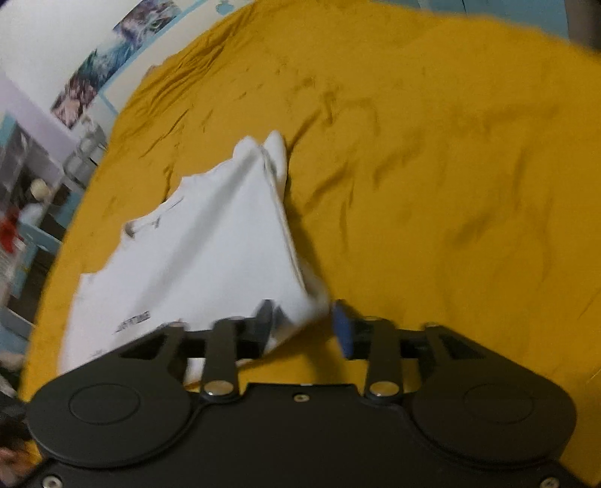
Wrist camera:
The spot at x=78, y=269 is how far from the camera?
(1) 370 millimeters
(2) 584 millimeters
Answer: 2
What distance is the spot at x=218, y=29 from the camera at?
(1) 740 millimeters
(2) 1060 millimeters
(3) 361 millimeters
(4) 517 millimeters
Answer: 2
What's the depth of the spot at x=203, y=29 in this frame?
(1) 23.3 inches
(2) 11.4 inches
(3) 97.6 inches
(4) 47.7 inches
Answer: 4
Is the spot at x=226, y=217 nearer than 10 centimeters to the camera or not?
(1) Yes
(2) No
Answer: 2
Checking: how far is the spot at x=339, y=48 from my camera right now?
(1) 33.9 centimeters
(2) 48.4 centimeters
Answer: 2
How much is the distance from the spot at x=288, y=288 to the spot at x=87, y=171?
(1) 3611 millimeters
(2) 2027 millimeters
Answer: 2
